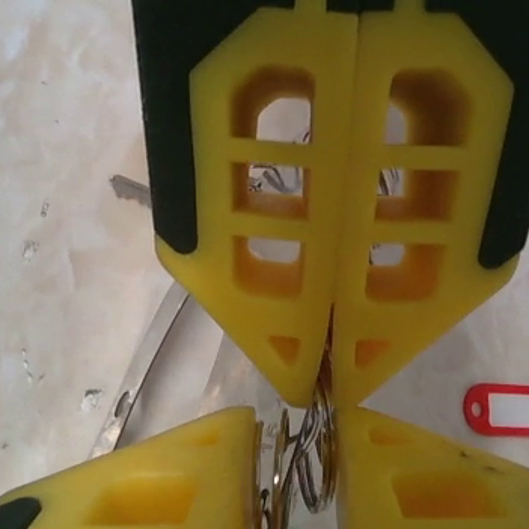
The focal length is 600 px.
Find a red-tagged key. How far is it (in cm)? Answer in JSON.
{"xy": [498, 410], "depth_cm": 25.6}
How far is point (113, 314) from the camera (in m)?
0.21
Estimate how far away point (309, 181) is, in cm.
7.7
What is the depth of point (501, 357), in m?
0.27
